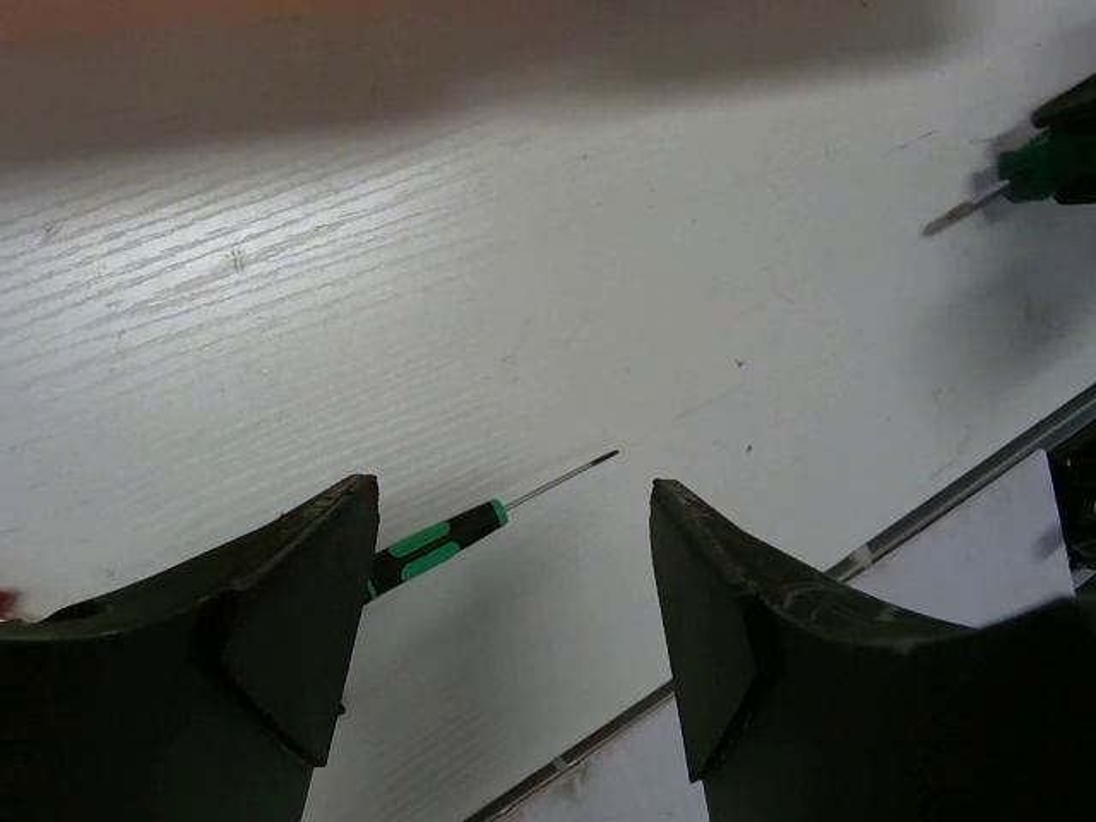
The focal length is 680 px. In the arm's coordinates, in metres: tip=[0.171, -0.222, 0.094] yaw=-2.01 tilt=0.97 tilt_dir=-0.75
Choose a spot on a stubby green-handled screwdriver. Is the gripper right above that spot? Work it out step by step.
Stubby green-handled screwdriver: at (420, 552)
Going straight down, the gripper lands at: (421, 471)
Offset right in the image ≈ -0.002 m
Offset up in the image ≈ -0.025 m
Image right, in the arm's axes = (cos(yaw), sin(yaw)) = (cos(-2.01), sin(-2.01)) = (-0.425, -0.905)
Image up, in the arm's axes = (-sin(yaw), cos(yaw)) = (0.905, -0.425)
Move = offset right * image right + offset up * image up = -0.002 * (-0.425, -0.905) + (-0.025) * (0.905, -0.425) = (-0.022, 0.012) m
New position = tip + move = (0.171, -0.222) + (-0.022, 0.012) = (0.149, -0.210) m
Distance to move = sqrt((-0.022)^2 + 0.012^2) = 0.025 m
Lined up (within 0.02 m)? 0.025 >= 0.02, so no
